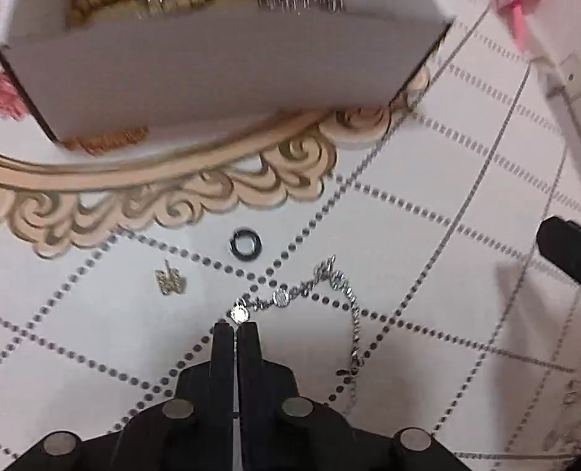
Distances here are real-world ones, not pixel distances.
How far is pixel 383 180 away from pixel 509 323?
109 mm

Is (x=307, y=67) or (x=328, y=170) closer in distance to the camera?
(x=307, y=67)

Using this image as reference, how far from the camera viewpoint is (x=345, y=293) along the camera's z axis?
0.166m

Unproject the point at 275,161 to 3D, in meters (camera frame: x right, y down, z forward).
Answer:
(-0.007, -0.035, 0.175)

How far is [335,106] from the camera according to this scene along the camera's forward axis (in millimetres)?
189

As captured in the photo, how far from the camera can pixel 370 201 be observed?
0.181 m

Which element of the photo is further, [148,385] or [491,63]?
[491,63]

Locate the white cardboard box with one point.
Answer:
[222, 87]

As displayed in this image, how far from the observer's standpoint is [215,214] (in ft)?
0.530

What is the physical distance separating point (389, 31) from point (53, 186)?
16.2 cm

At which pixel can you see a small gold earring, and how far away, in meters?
(171, 281), 0.150 meters

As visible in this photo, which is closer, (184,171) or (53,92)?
(53,92)

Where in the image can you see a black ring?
[245, 241]

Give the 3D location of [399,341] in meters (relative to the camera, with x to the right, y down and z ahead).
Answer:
(0.052, 0.048, 0.167)

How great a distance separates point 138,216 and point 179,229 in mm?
19

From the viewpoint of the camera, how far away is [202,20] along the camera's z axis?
0.109 m

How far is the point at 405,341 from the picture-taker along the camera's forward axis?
167mm

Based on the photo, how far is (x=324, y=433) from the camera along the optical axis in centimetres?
7.0

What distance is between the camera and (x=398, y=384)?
161 mm

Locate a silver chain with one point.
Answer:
(355, 317)

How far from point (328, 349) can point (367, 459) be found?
0.090 meters
